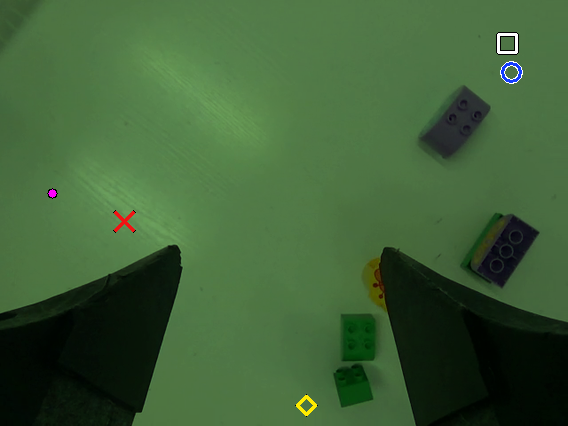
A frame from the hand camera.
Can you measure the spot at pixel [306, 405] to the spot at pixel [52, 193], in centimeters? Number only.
33.9

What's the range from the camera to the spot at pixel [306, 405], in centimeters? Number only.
35.8

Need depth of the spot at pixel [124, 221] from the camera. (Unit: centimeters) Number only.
35.3

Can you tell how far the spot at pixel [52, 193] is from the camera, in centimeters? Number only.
35.3

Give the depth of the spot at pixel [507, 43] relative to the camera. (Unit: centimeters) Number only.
34.6

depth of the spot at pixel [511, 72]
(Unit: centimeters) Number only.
34.7

